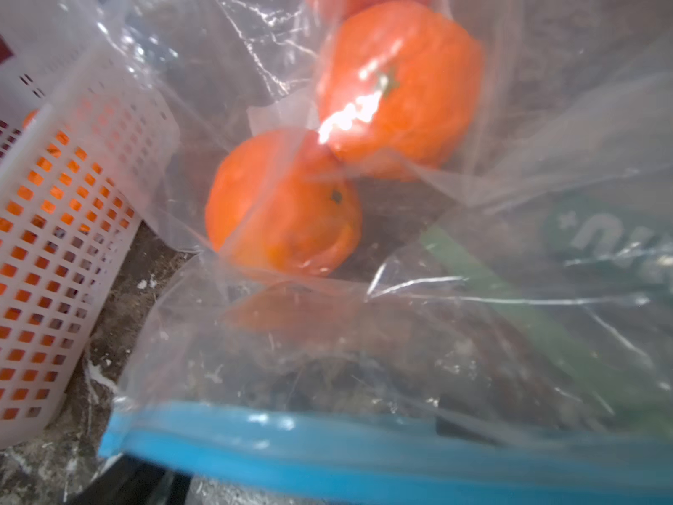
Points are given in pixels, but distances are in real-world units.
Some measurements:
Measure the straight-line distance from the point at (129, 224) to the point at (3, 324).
10.4 centimeters

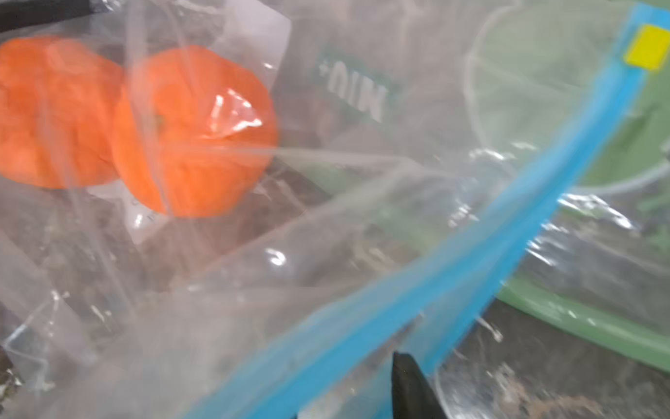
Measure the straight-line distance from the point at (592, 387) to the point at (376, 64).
17.7 centimeters

